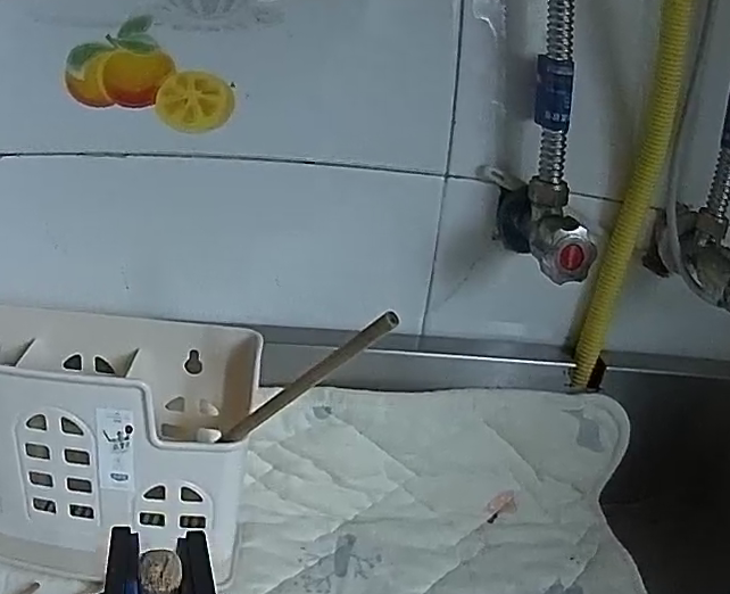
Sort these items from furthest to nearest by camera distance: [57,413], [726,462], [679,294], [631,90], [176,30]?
[726,462] → [679,294] → [631,90] → [176,30] → [57,413]

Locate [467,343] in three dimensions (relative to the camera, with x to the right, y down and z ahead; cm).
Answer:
(7.1, 3.0, 47.3)

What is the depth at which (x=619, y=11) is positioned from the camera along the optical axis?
1.336 ft

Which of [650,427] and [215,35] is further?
[650,427]

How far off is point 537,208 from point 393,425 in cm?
16.3

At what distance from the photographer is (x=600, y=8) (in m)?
0.405

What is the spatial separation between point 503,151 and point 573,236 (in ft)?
0.266

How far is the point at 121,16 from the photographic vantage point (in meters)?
0.363

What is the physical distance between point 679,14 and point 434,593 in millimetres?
370

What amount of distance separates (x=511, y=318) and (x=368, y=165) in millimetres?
145

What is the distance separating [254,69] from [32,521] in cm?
29.0

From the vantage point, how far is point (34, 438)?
321 mm

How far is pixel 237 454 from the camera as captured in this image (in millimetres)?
340

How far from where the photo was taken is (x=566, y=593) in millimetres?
417

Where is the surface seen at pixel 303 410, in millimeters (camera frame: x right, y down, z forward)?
(-39, 71, 439)

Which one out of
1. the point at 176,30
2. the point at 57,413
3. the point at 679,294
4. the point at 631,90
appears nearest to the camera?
the point at 57,413

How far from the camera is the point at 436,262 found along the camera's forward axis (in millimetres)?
455

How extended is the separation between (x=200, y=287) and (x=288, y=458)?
124mm

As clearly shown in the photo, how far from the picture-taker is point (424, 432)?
45.6cm

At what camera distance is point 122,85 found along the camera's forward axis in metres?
0.380

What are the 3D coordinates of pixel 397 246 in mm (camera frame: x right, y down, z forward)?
(21, -32, 447)

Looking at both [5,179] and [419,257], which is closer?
[5,179]
